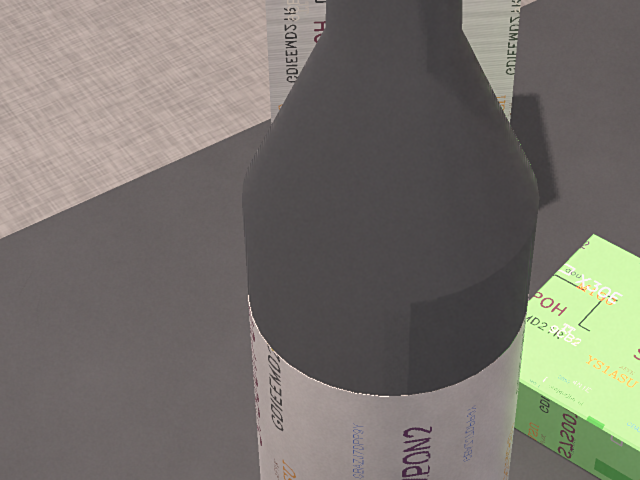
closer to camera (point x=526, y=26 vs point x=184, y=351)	point x=184, y=351
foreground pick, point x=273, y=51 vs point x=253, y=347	point x=253, y=347
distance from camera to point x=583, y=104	28.4 inches
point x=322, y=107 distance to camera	15.0 inches
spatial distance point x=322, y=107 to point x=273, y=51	8.7 inches
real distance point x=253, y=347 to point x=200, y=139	62.9 inches
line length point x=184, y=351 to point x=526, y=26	9.7 inches
